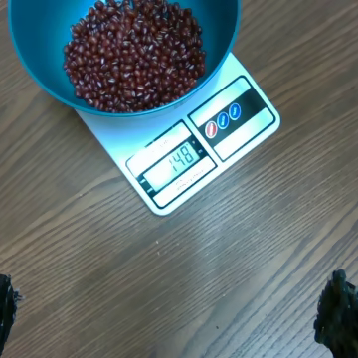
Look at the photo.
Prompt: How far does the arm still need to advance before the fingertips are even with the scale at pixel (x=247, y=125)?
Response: about 0.228 m

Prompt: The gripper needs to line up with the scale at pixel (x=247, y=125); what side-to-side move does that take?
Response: 0.071 m right

